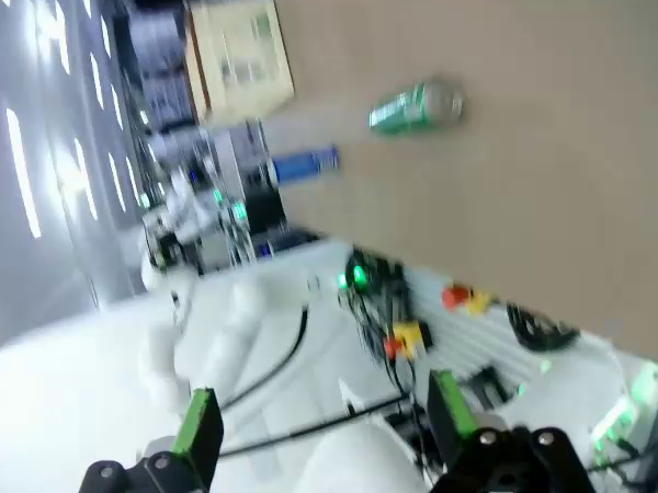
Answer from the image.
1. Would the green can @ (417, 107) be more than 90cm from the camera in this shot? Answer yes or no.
No
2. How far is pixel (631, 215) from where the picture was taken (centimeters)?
Somewhere near 25.1cm.
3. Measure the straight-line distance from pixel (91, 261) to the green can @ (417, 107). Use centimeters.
The distance is about 392.5cm.
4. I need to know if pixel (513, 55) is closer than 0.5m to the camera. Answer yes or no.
Yes
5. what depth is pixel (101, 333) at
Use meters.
Maybe 1.686m.
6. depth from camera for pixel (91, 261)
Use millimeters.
3457mm, roughly.
